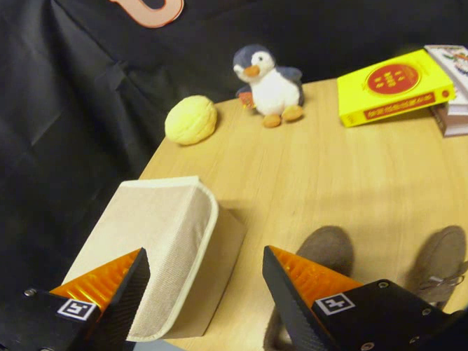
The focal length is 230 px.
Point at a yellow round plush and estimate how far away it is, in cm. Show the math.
Position in the image: (190, 120)
Endpoints: (166, 135), (214, 106)
Span in the image = sqrt((214 - 166)^2 + (135 - 106)^2) = 56 px
Actual span: about 17.8 cm
Distance = focal length * actual span / span in the image = 230 * 17.8 / 56 = 73.1 cm
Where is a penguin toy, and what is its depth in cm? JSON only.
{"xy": [269, 84], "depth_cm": 54.1}
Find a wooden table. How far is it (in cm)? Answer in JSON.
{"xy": [363, 176], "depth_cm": 33.6}
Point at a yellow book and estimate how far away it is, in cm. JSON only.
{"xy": [391, 86], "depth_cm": 32.5}
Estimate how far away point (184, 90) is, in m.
1.079
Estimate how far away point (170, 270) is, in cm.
23.2
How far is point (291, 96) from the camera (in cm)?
53.8
